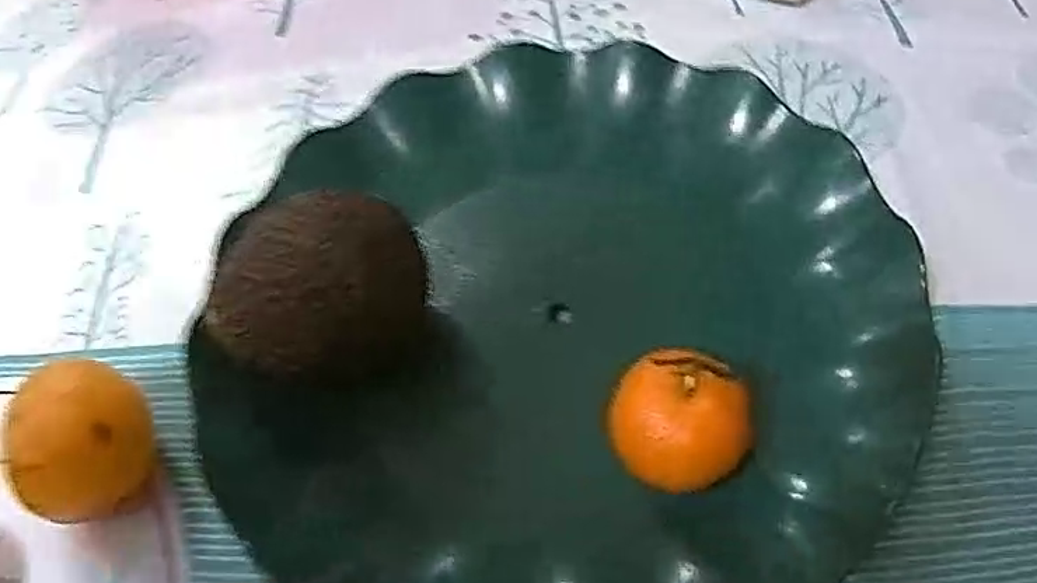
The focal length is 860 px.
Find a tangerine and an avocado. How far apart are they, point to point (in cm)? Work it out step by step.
Tangerine: pixel (680, 418), depth ≈ 22.1 cm
Avocado: pixel (323, 285), depth ≈ 23.9 cm
Offset in the image plane ≈ 10.4 cm
Depth offset = 23.9 − 22.1 = 1.8 cm
Distance = √(offset in the image plane² + depth offset²) = √(10.4² + 1.8²) = 10.6 cm
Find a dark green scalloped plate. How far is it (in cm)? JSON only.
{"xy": [806, 205], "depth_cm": 27.1}
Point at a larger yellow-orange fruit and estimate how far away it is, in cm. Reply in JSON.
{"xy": [77, 439], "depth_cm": 24.3}
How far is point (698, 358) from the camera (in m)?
0.227
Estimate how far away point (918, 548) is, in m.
0.225
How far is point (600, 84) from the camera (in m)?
0.310
